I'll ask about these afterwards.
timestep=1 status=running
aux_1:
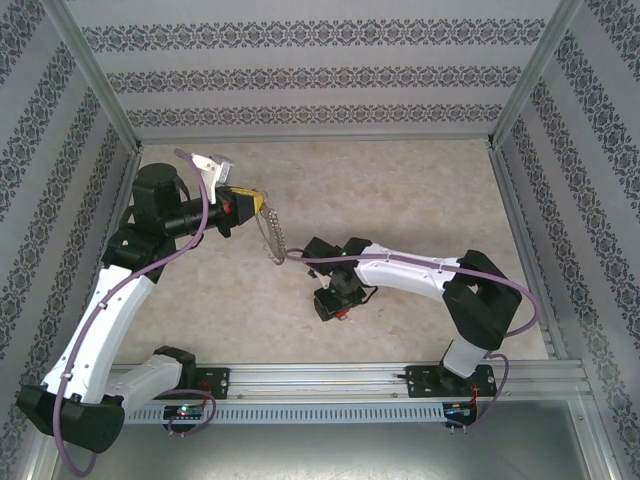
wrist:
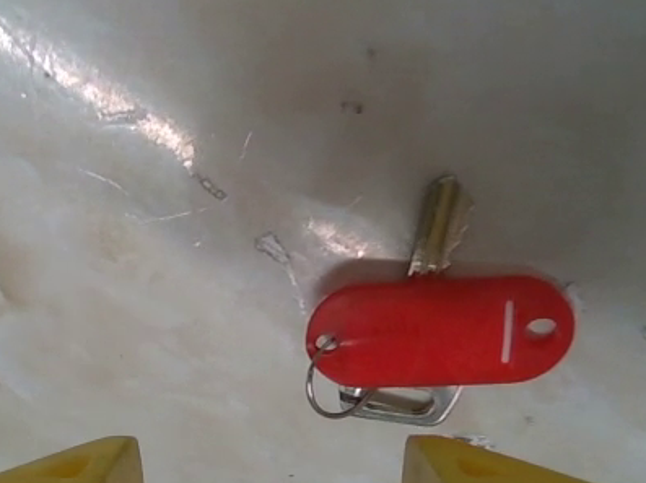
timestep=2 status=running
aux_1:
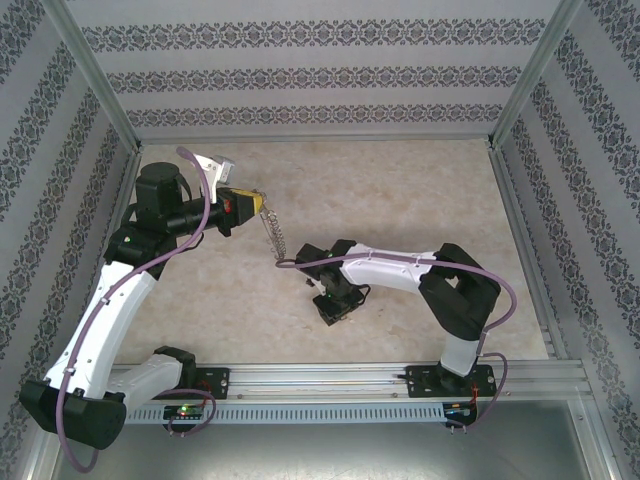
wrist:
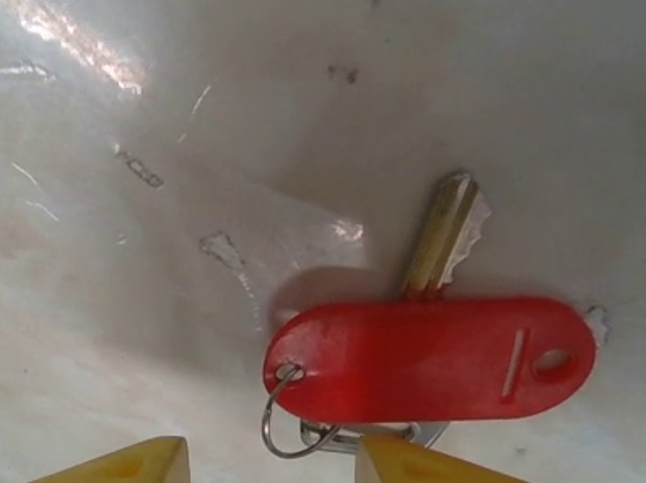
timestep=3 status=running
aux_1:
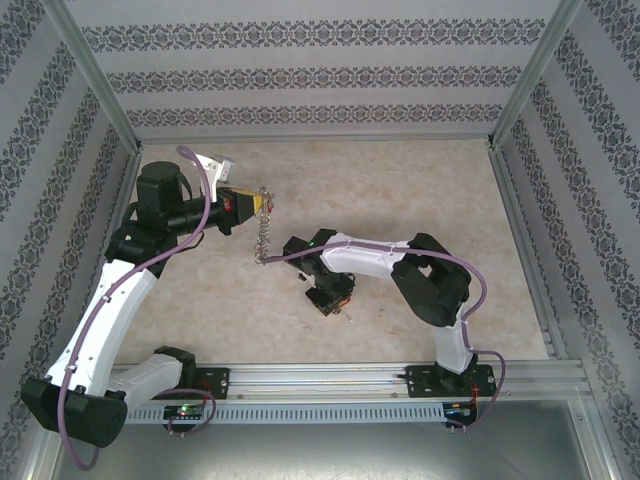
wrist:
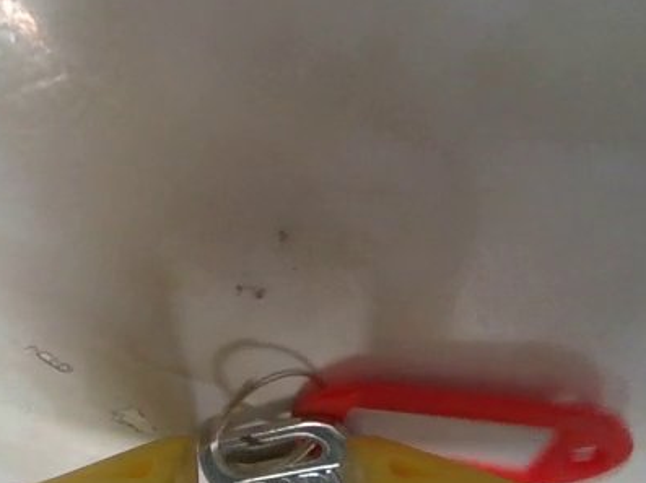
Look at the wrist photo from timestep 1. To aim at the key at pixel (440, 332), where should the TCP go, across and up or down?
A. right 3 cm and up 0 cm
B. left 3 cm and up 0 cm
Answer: A
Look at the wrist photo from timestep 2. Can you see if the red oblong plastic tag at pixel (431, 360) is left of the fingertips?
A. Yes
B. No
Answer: B
